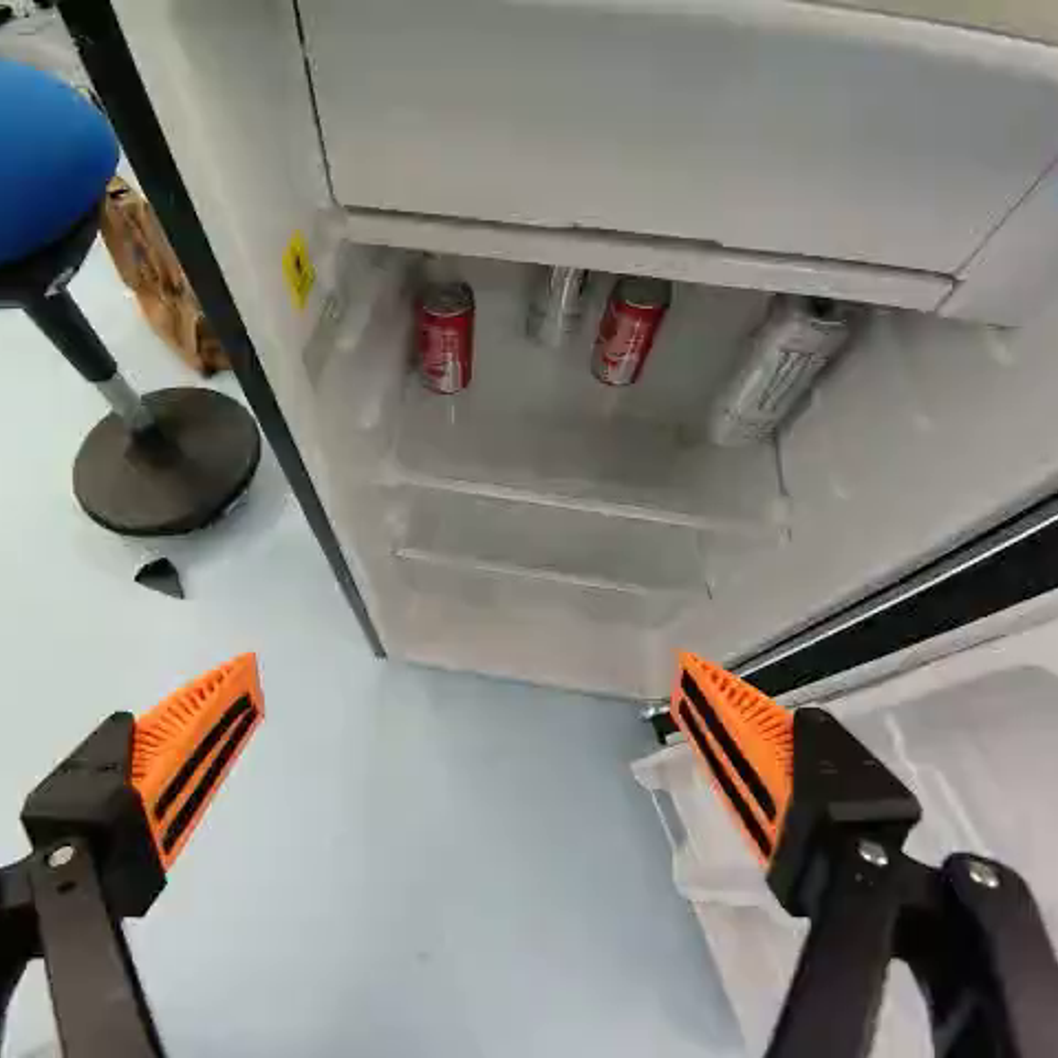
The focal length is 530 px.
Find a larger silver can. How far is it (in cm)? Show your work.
Location: (783, 371)
Edges: (748, 355), (807, 391)
Size in the image = sqrt((807 - 748)**2 + (391 - 355)**2) = 69 px
Actual size ~ 6.0 cm
Depth = focal length * actual size / size in the image = 530 * 6.0 / 69 = 46.1 cm
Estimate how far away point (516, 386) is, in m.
0.619
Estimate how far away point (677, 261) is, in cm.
28.6
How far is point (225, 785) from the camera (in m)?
0.729
